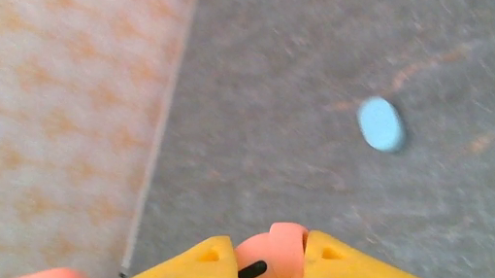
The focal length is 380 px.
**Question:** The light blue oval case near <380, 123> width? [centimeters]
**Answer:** 4.5

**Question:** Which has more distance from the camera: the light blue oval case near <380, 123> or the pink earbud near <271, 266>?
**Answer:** light blue oval case

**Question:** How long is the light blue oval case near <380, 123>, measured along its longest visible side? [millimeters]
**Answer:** 66

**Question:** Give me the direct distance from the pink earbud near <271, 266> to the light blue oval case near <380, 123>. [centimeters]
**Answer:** 34.5

